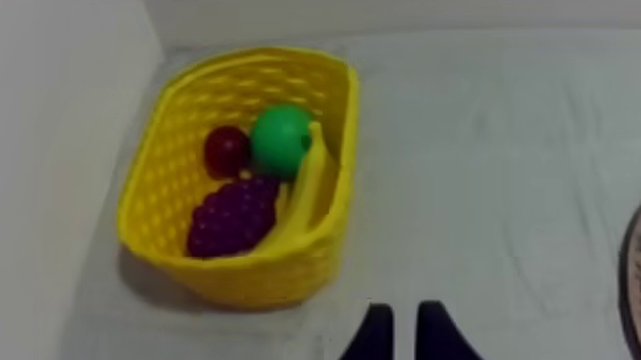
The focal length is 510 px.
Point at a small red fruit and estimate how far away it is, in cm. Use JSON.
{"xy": [226, 150], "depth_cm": 47.5}
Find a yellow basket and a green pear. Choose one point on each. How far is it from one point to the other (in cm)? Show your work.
Yellow basket: at (147, 183), depth ≈ 39.9 cm
Green pear: at (282, 139), depth ≈ 46.3 cm
Offset in the image plane ≈ 11.3 cm
Depth offset = 46.3 − 39.9 = 6.4 cm
Distance = √(offset in the image plane² + depth offset²) = √(11.3² + 6.4²) = 13.0 cm
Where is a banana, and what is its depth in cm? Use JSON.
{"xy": [309, 183], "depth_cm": 43.7}
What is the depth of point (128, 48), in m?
0.57
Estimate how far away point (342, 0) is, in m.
0.62
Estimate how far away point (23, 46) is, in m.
0.37
